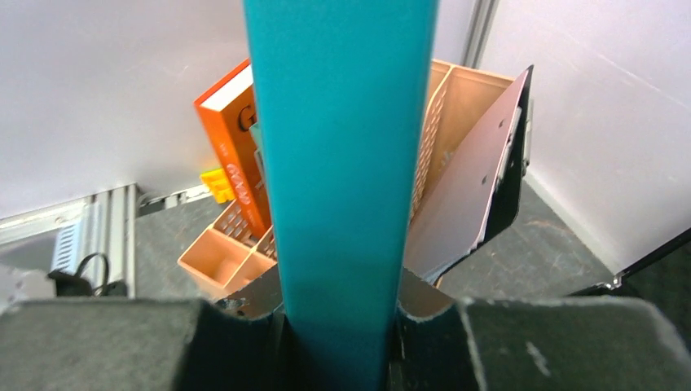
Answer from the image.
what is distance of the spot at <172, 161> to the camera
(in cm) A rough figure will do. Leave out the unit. 68
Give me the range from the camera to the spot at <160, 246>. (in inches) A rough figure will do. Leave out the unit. 23
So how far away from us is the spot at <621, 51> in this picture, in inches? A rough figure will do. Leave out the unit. 19
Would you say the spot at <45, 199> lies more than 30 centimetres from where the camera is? yes
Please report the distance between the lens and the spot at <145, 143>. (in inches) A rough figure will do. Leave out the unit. 25
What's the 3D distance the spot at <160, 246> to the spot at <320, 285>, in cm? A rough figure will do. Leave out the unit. 62
